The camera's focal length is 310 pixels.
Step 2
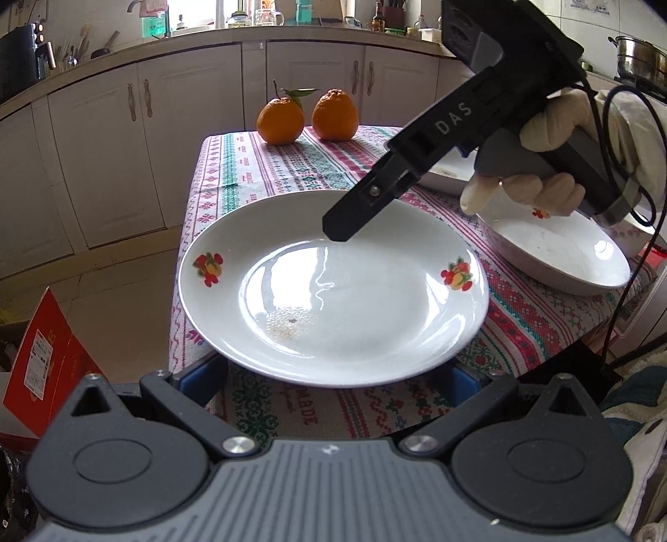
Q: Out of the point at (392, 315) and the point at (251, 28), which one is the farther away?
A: The point at (251, 28)
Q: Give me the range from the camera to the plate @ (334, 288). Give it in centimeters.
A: About 19.8 cm
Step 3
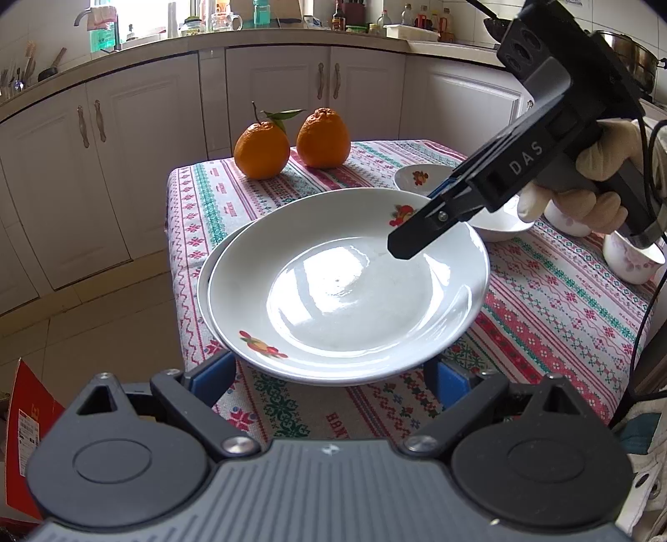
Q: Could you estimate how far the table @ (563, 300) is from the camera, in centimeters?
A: About 24.1 cm
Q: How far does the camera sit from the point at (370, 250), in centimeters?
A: About 23.0 cm
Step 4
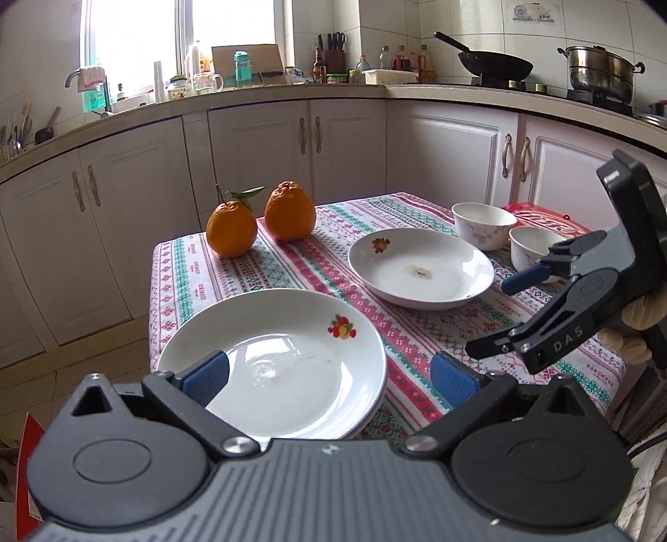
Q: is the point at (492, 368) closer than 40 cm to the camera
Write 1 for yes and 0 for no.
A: 1
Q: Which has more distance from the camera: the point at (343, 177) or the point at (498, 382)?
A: The point at (343, 177)
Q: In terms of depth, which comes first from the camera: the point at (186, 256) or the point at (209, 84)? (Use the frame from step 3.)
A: The point at (186, 256)
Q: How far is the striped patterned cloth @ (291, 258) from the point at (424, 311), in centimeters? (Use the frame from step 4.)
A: About 20.4 cm
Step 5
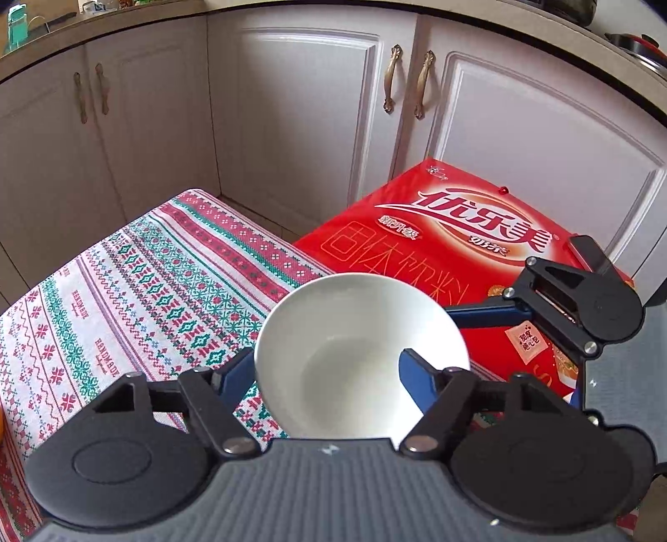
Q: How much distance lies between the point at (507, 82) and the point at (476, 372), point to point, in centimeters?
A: About 48.3 cm
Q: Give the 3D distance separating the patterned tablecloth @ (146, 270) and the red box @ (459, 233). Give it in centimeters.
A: About 32.9 cm
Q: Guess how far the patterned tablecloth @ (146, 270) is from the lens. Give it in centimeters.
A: About 24.6 cm
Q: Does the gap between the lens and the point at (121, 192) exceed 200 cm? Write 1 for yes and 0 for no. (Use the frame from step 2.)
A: 0
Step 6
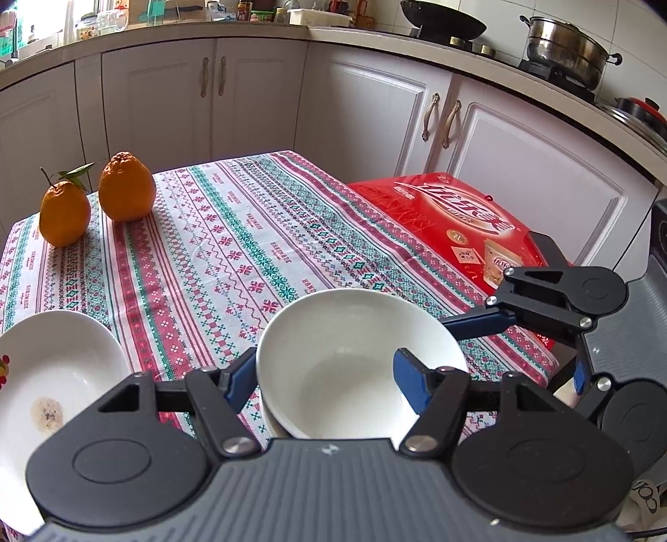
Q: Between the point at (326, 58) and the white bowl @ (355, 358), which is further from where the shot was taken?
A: The point at (326, 58)
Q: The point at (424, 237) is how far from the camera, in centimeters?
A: About 44.9 cm
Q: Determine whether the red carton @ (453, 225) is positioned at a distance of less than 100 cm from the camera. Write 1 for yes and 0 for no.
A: 1
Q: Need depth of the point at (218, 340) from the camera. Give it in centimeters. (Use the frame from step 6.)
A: About 25.3 cm
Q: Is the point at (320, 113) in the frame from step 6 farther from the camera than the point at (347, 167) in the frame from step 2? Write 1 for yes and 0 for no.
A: 1
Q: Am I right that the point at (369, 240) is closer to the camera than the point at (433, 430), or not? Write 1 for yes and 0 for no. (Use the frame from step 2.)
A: 0
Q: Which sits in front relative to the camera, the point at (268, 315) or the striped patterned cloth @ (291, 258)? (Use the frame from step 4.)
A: The point at (268, 315)
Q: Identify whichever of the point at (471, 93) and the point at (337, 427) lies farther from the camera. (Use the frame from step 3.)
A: The point at (471, 93)
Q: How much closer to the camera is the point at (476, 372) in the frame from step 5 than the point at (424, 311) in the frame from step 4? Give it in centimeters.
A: 11.7 cm
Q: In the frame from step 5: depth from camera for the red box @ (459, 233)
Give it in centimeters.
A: About 33.2 cm
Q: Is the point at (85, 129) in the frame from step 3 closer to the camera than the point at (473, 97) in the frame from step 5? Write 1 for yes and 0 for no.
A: 0
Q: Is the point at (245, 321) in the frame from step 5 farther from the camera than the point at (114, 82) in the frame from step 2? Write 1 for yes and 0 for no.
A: 0
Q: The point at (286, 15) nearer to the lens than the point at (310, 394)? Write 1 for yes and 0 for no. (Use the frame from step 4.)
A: 0
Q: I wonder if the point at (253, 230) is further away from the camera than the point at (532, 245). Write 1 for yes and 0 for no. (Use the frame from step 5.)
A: 0
